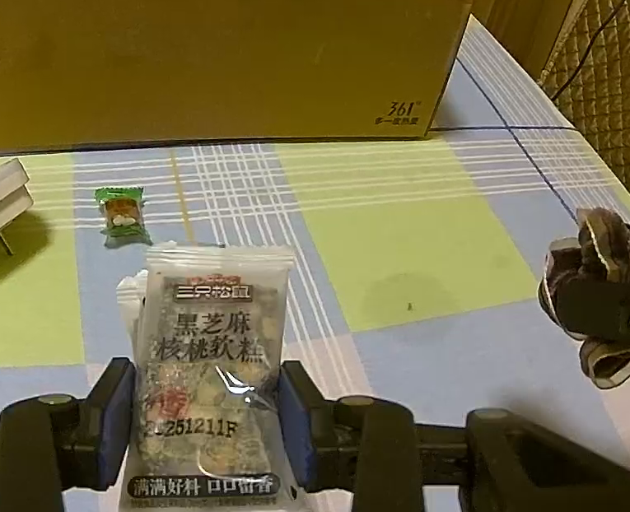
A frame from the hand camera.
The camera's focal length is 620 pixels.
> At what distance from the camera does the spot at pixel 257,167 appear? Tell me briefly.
Approximately 431mm.
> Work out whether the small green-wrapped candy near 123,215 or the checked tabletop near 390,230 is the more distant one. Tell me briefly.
The checked tabletop is deeper.
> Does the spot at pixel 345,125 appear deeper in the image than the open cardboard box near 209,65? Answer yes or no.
yes
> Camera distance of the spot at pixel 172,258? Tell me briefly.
I'd estimate 164mm.
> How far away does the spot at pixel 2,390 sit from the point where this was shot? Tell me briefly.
Its depth is about 278mm.
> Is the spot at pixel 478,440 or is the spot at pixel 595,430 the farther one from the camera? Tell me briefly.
The spot at pixel 595,430 is deeper.
